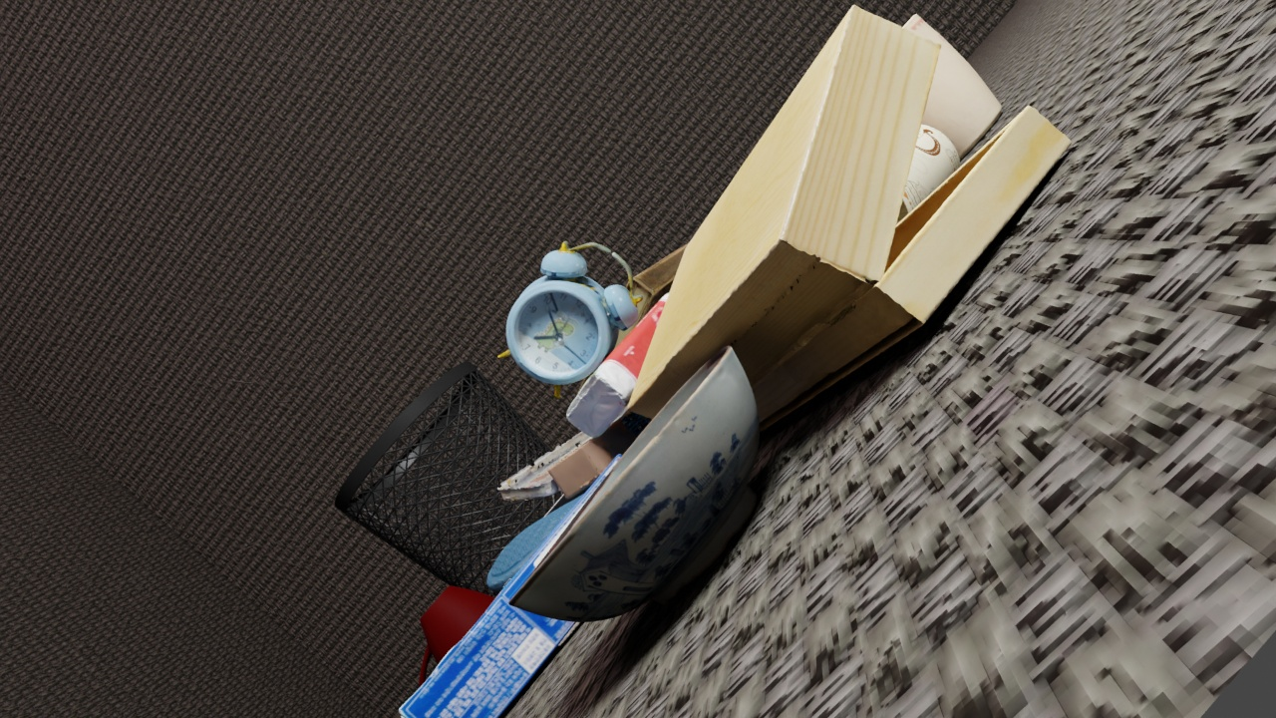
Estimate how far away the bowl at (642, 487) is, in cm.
41.2
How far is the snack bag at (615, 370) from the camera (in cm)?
72.9
